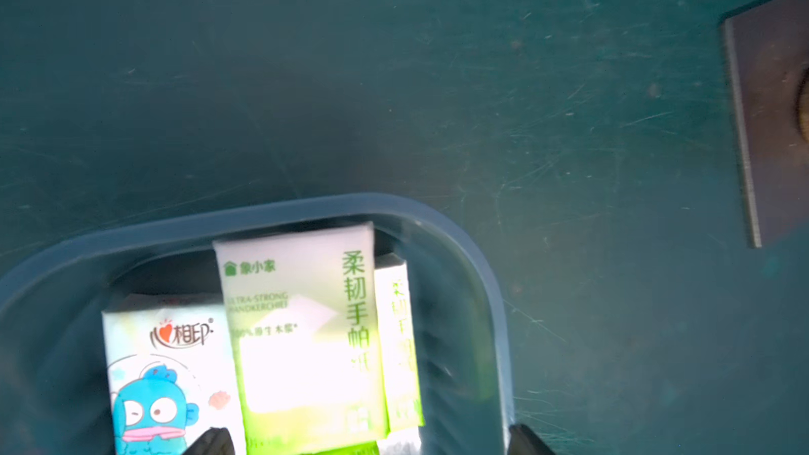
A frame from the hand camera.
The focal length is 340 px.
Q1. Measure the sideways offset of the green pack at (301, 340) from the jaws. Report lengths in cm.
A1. 2.3 to the left

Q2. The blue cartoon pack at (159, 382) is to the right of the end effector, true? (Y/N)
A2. N

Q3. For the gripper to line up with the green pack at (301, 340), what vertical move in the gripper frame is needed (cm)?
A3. 0.7 up

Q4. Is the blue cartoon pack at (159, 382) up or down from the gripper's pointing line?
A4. down

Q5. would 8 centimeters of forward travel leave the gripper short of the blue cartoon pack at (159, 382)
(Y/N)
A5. N

